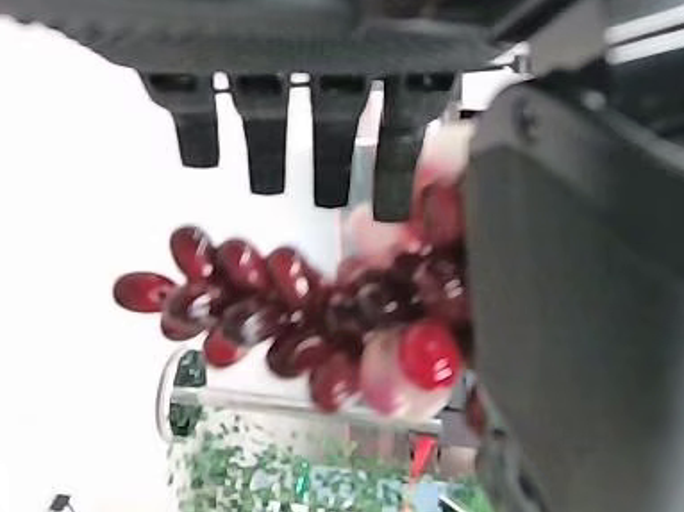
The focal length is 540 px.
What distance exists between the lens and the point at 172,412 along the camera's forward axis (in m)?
1.56

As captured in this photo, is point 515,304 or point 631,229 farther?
point 515,304

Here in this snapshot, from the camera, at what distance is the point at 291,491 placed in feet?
5.70

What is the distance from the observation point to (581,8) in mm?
63

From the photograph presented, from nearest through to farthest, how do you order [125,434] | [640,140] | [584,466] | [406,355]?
[640,140] < [584,466] < [406,355] < [125,434]

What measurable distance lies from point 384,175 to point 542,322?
2.55 inches

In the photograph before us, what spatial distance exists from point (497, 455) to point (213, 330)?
10.0 centimetres

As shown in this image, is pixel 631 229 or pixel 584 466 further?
pixel 584 466

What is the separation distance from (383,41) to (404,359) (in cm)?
11.0

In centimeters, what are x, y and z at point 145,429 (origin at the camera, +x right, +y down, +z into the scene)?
(-53.7, 47.2, 146.7)

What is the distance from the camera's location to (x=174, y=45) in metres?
0.07

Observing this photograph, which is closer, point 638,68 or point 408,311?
point 638,68

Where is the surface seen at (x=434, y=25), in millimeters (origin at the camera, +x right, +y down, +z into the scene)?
(11, -28, 67)

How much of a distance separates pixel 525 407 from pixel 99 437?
1.38 metres

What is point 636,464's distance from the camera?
2.97 inches

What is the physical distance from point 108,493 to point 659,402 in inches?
58.87

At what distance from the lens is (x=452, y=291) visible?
0.530 ft

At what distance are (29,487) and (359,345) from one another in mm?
1167

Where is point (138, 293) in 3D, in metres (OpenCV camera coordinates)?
(-0.070, 0.013, 0.183)

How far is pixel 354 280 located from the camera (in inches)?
6.80

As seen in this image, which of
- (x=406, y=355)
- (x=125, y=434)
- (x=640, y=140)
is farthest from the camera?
(x=125, y=434)

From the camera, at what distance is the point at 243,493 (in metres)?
1.75

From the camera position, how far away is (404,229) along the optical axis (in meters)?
0.17
